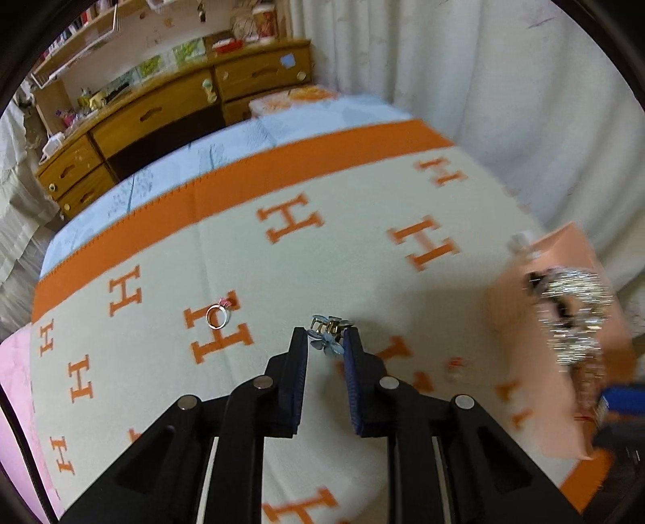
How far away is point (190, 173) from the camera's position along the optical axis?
0.852 feet

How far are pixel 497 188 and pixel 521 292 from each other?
0.567 feet

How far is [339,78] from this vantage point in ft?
2.04

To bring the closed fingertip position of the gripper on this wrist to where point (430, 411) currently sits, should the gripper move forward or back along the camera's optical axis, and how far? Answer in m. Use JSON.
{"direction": "back", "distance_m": 0.064}

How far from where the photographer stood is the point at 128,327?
162mm

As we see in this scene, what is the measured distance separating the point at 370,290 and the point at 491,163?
0.33 meters

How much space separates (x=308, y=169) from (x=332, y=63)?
0.69 metres

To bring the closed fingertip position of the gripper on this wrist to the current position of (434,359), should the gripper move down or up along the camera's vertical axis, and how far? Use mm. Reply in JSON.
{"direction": "down", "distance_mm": 21}

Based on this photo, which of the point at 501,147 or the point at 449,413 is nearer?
the point at 449,413

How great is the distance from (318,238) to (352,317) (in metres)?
0.07

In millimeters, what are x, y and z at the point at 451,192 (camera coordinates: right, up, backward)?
(132, 82, -217)

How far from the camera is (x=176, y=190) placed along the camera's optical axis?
243 millimetres

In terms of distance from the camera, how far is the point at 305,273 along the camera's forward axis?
0.18 m

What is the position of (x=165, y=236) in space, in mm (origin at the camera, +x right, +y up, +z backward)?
(-154, 37, -208)

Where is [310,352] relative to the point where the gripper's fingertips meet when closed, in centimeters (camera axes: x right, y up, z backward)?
(-0.6, -1.5, -2.0)

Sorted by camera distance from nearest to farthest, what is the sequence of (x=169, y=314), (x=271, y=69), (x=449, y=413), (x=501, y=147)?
(x=449, y=413)
(x=169, y=314)
(x=501, y=147)
(x=271, y=69)

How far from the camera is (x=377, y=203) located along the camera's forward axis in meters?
0.21

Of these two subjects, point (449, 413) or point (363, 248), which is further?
point (363, 248)

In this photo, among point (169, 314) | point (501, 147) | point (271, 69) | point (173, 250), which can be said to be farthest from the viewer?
point (271, 69)

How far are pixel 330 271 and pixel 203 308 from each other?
0.324 feet

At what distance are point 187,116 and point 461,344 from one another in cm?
95.9

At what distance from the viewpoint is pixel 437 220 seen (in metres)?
0.20

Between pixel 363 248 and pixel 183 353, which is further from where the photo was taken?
pixel 363 248

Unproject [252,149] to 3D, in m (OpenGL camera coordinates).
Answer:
(-0.085, 0.154, -0.271)

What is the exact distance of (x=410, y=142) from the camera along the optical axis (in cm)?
26.5

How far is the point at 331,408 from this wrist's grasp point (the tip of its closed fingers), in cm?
4.7

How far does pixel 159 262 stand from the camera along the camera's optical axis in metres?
0.19
